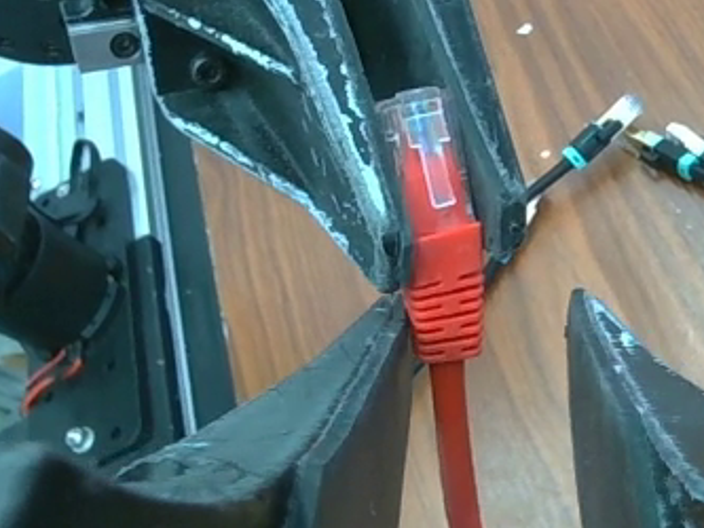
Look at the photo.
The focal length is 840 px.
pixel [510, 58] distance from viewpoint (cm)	45
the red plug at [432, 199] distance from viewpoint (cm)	12
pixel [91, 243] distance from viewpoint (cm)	53
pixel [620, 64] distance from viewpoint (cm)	41
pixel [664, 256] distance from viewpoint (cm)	36
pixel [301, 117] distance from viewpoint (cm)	14
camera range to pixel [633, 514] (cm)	7
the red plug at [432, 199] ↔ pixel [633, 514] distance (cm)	6
